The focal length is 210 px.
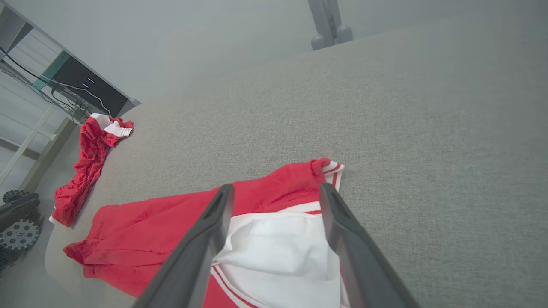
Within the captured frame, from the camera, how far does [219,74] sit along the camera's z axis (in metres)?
0.820

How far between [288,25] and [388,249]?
24.65 inches

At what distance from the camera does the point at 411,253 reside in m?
0.168

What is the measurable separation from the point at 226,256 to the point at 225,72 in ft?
2.420

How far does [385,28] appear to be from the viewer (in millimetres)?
567

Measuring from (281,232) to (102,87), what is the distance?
6.043 feet

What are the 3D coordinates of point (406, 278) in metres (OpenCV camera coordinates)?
(0.104, 0.097, 0.161)

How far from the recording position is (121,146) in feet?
1.666

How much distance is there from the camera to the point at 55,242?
438 mm

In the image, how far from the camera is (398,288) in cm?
5.6

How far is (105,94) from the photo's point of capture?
153.1cm

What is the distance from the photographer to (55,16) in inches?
28.29

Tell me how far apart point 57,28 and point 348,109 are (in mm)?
1133

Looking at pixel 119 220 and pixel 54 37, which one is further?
pixel 54 37

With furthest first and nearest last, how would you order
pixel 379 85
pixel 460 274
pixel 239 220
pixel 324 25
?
pixel 324 25
pixel 379 85
pixel 239 220
pixel 460 274

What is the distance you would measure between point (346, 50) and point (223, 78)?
26.2cm

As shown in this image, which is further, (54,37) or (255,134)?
(54,37)

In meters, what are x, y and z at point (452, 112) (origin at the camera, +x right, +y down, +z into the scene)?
(0.185, -0.043, 0.212)

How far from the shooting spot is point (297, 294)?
17.7 cm

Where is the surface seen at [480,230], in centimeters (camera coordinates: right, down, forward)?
(16.1, 5.9, 15.6)

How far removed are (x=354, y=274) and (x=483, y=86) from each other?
27.3cm

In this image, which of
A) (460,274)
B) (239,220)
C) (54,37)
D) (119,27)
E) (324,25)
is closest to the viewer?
(460,274)
